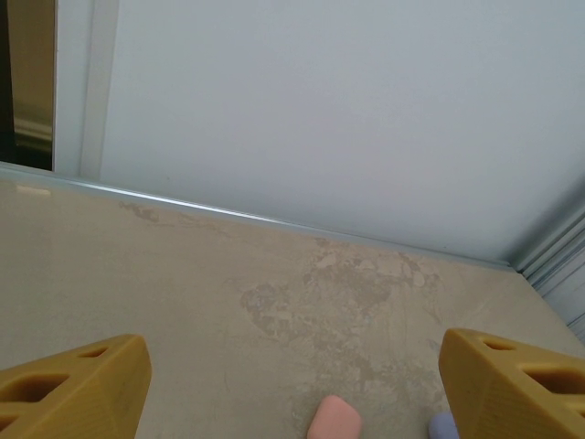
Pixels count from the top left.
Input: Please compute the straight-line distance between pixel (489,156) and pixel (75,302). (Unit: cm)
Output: 70.4 centimetres.
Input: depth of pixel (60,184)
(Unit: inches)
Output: 17.9 inches.
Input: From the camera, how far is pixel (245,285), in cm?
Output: 44.6 centimetres.
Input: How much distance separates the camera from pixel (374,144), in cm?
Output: 61.2 centimetres.
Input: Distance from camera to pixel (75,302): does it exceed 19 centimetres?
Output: Yes.
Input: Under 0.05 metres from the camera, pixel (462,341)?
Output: No.
